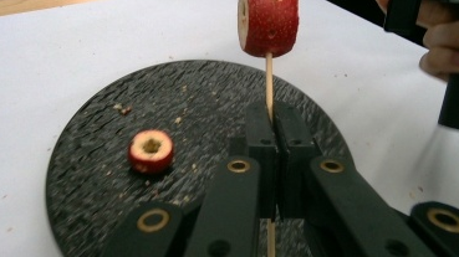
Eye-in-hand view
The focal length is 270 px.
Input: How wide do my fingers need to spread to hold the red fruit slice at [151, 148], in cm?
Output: 2.8 cm
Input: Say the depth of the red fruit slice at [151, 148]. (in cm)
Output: 18.2 cm
